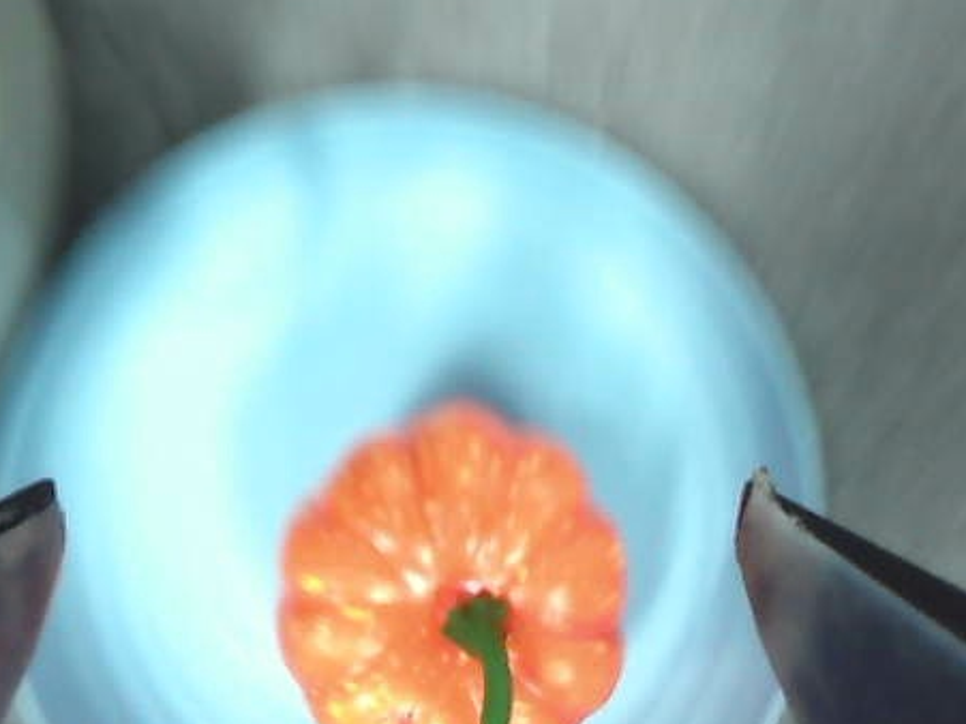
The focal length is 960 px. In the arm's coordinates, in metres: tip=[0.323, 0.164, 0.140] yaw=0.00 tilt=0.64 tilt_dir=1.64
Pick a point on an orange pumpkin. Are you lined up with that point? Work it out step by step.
Orange pumpkin: at (453, 607)
Going straight down, the gripper lands at: (417, 532)
Gap right in the image ≈ 0.007 m
Gap up in the image ≈ -0.015 m
Image right, in the arm's axes = (cos(yaw), sin(yaw)) = (cos(0.00), sin(0.00)) = (1.000, 0.000)
Image up, in the arm's axes = (-sin(yaw), cos(yaw)) = (0.000, 1.000)
Move = gap right × image right + gap up × image up = 0.007 × (1.000, 0.000) + (-0.015) × (0.000, 1.000) = (0.007, -0.015) m
Target = tip + move = (0.323, 0.164) + (0.007, -0.015) = (0.330, 0.149) m
Distance to move = √(0.007² + (-0.015)²) = 0.017 m
Lined up (within 0.02 m)? 0.017 < 0.02, so yes
